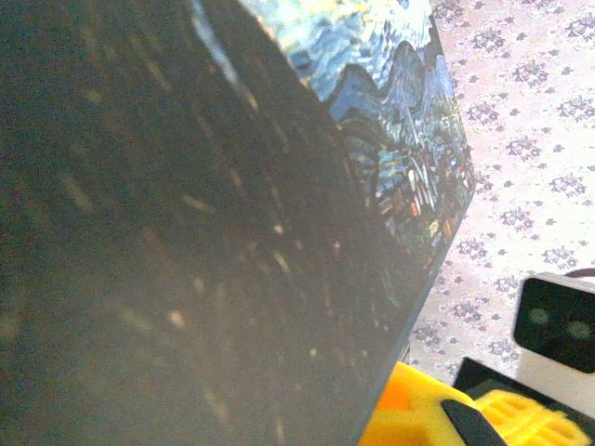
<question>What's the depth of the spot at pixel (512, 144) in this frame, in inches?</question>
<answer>The camera is 23.4 in from the spot at pixel (512, 144).</answer>
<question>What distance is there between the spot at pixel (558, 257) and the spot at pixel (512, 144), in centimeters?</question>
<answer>Somewhere around 19.8 cm.</answer>
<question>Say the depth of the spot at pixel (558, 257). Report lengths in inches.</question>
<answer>Roughly 22.9 in from the viewpoint.</answer>
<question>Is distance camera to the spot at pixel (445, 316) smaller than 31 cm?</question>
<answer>no</answer>
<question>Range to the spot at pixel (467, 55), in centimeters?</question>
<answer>Maybe 61.1 cm.</answer>
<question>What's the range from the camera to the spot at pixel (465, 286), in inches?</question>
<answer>Roughly 25.7 in from the viewpoint.</answer>
